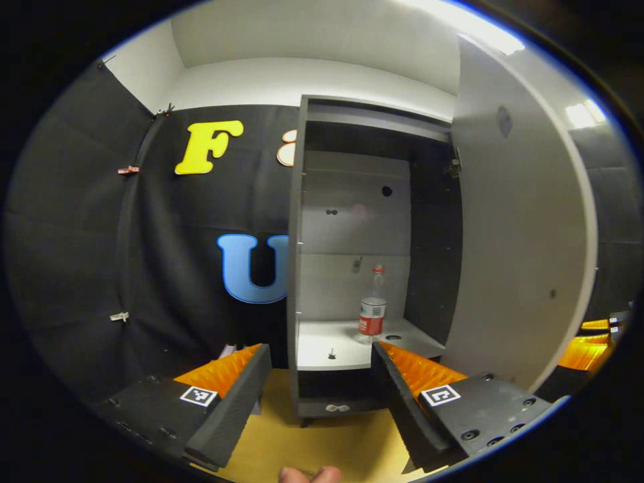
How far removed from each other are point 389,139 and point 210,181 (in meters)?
0.687

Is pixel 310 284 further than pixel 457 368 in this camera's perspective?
Yes

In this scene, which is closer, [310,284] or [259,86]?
[310,284]

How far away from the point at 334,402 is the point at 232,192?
35.11 inches

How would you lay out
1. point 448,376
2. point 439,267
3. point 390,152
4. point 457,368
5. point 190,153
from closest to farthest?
point 448,376, point 457,368, point 439,267, point 390,152, point 190,153

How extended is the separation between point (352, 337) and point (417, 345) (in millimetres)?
182

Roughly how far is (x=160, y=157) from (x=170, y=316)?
31.74 inches

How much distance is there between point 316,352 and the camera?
44.5 centimetres

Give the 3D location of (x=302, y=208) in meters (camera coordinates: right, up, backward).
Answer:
(-0.061, 0.115, -0.658)

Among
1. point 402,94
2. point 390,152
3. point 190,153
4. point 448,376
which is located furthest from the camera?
point 402,94

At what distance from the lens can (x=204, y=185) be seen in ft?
2.472

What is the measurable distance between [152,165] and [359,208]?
922 millimetres

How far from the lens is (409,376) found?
89mm

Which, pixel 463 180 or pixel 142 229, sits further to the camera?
pixel 142 229

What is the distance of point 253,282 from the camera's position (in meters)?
0.783

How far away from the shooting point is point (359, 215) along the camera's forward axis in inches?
26.51

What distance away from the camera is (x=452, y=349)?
36.2 centimetres

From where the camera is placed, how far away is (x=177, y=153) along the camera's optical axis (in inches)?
28.25

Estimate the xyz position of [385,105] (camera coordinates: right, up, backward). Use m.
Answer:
(0.147, 0.358, -0.388)

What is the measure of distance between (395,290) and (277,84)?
4.084ft

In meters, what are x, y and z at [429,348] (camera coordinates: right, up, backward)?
(0.271, -0.303, -0.426)

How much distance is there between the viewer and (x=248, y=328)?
768mm

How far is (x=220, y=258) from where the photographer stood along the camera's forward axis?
762mm
